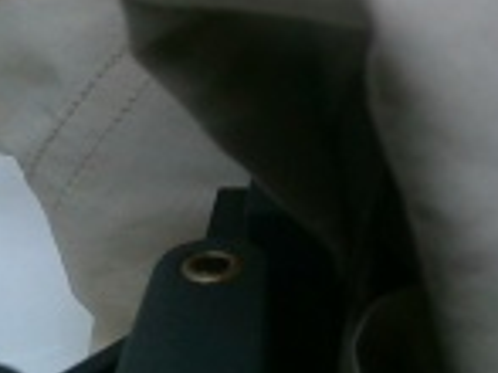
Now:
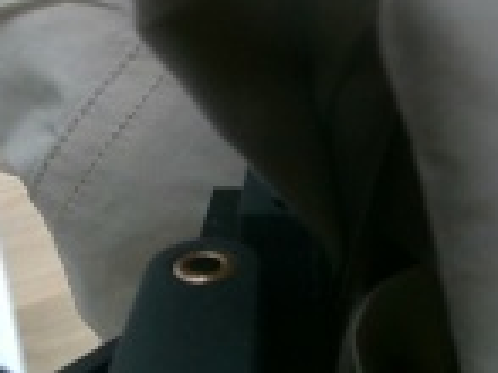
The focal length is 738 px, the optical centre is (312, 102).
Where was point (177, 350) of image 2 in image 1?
on the gripper
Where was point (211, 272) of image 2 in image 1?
on the gripper
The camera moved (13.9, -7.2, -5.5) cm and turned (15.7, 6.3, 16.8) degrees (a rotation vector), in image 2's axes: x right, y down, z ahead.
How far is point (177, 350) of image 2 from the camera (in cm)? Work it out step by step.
Match in image 1: it moves with the camera, so can't triangulate
Estimated depth ≈ 6.2 cm
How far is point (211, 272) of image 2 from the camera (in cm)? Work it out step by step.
Match in image 1: it moves with the camera, so can't triangulate
Estimated depth ≈ 7.4 cm
